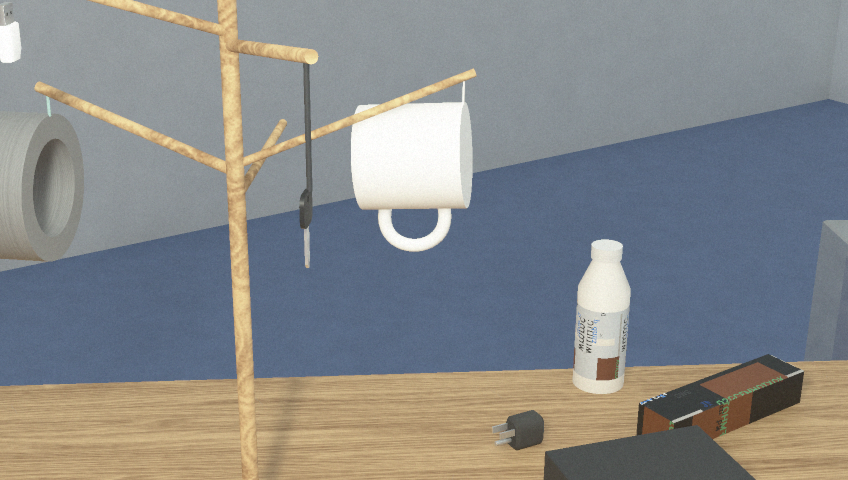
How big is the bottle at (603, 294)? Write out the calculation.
Real size ~ 15.5 cm
Edge pixels: (597, 393), (607, 240)
Apparent size = sqrt((607 - 597)**2 + (393 - 240)**2) = 153 px
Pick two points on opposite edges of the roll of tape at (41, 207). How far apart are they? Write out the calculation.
Real size ~ 11.1 cm
Edge pixels: (41, 260), (42, 113)
Apparent size = sqrt((42 - 41)**2 + (260 - 113)**2) = 147 px
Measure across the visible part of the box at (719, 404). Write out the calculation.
Real size ~ 5.6 cm
Edge pixels: (709, 376), (730, 431)
Apparent size = sqrt((730 - 709)**2 + (431 - 376)**2) = 59 px
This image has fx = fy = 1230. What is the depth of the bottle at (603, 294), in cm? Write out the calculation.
Depth = focal length * real size / apparent size = 1230 * 15.5 / 153 = 124.6 cm
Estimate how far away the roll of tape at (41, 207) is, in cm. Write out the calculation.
Depth = focal length * real size / apparent size = 1230 * 11.1 / 147 = 92.9 cm
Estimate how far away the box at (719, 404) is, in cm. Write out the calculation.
Depth = focal length * real size / apparent size = 1230 * 5.6 / 59 = 116.7 cm
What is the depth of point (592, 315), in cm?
119.6
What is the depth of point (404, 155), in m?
0.87
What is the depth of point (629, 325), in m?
2.84
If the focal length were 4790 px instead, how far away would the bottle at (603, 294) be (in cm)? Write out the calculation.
Depth = focal length * real size / apparent size = 4790 * 15.5 / 153 = 485.3 cm
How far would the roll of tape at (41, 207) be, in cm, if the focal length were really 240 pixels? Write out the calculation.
Depth = focal length * real size / apparent size = 240 * 11.1 / 147 = 18.1 cm
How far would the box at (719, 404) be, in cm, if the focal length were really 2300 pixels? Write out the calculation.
Depth = focal length * real size / apparent size = 2300 * 5.6 / 59 = 218.3 cm
